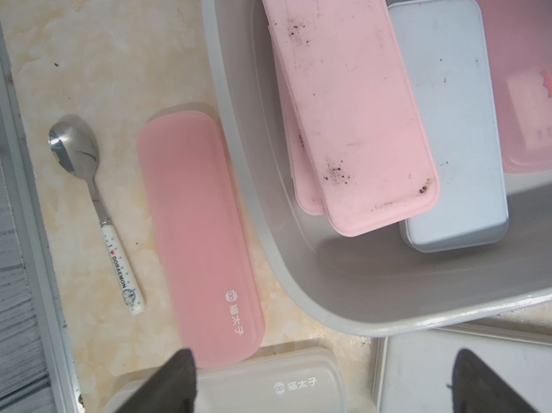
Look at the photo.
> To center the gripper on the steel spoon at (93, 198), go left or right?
Left!
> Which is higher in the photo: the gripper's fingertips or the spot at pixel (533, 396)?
The gripper's fingertips.
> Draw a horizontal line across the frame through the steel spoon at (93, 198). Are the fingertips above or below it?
Below.
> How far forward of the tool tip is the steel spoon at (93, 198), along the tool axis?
About 18.6 cm.
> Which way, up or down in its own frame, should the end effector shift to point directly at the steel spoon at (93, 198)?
Down.
